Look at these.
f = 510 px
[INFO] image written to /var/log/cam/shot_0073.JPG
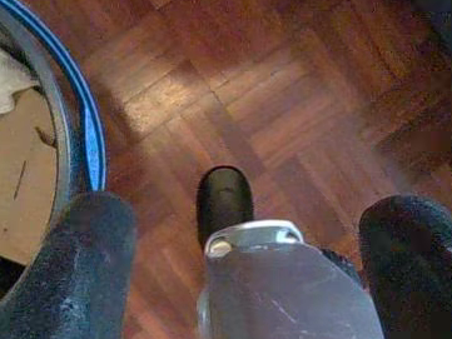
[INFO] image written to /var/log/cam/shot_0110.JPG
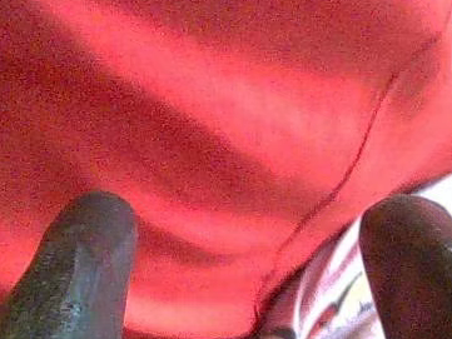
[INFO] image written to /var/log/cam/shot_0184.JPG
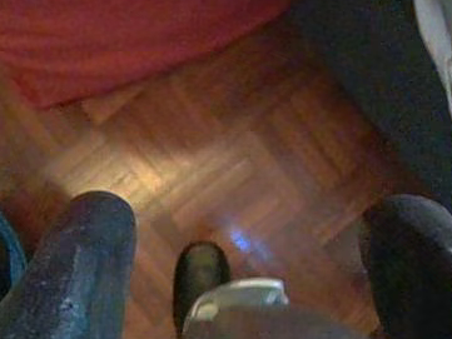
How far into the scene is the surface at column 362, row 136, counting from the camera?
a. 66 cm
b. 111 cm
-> a. 66 cm
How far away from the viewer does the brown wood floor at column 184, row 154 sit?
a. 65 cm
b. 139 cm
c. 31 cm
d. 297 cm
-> a. 65 cm
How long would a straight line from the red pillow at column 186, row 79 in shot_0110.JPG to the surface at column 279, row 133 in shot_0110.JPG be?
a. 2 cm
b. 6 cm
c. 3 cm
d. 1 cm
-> b. 6 cm
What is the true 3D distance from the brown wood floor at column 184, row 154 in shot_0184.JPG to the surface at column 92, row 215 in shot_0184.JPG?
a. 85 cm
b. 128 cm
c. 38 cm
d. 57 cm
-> d. 57 cm
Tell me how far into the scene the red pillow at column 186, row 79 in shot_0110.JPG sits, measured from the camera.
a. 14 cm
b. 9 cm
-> a. 14 cm
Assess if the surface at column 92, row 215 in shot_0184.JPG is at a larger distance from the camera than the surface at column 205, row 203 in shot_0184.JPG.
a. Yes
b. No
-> b. No
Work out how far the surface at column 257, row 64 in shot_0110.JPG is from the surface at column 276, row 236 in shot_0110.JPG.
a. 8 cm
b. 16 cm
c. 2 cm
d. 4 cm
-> b. 16 cm
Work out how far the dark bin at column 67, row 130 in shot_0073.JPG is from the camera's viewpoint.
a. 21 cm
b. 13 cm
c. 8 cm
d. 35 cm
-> d. 35 cm
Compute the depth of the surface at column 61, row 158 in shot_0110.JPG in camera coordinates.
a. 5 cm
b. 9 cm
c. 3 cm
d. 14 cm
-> d. 14 cm
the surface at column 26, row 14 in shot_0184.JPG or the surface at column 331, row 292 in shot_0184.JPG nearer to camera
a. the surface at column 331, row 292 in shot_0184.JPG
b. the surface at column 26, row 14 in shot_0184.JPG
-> b. the surface at column 26, row 14 in shot_0184.JPG
